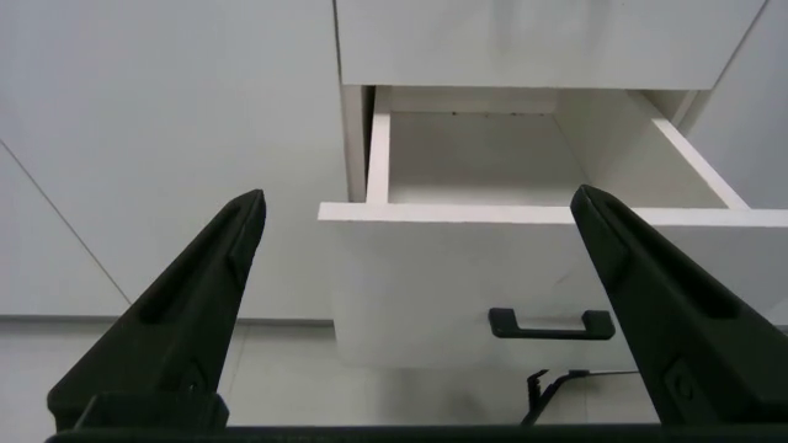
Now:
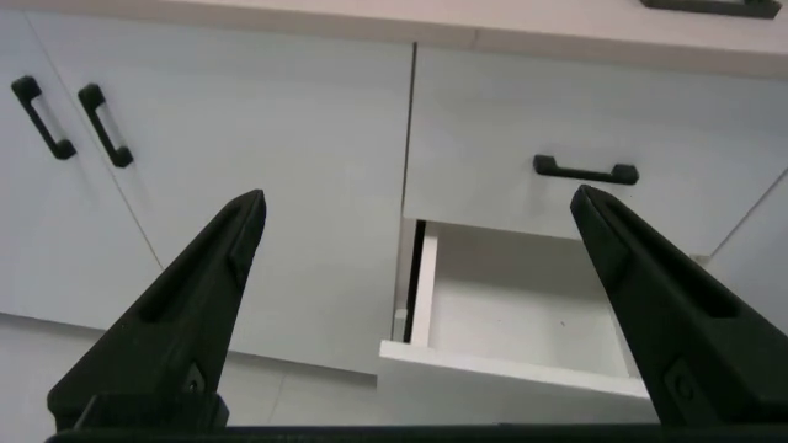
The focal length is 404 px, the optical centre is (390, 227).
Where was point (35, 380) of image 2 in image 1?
out of view
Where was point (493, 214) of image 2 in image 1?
[451, 66]
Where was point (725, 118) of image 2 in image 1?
out of view
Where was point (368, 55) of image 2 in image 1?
out of view
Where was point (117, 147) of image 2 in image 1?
out of view
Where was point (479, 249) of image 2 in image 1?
[445, 157]
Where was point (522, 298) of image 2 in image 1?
[498, 199]
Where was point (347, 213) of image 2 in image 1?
[276, 88]
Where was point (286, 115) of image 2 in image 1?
out of view
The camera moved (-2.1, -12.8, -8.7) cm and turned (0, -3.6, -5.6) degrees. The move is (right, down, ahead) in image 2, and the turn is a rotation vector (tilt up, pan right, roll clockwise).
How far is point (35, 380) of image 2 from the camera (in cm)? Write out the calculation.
Same point in image 1: out of view, so can't triangulate
Depth: about 82.7 cm
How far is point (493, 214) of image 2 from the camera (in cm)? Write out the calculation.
Same point in image 1: (451, 66)
Lens distortion: small
Without the rotation = (451, 66) rotated by (0, 3.6, 5.6) degrees = (493, 72)
Disparity in y = 72 - 214 = -142 px
Pixels from centre = 72 - 227 = -155 px
Depth = (focal length * move down - pixels from centre * move ahead) / disparity = (404 * (-12.8) - (-155) * (-8.7)) / (-142) = (-5171.2 - 1348.5) / (-142) = -6519.7 / (-142) = 45.9 cm
